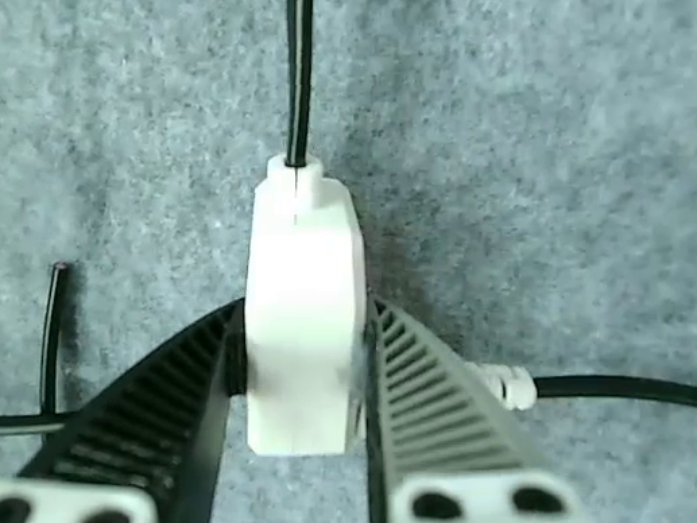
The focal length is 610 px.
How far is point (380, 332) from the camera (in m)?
0.11
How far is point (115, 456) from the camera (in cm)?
8.4
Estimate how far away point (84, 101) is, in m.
0.12
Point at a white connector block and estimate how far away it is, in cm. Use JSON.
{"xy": [298, 277], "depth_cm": 11.0}
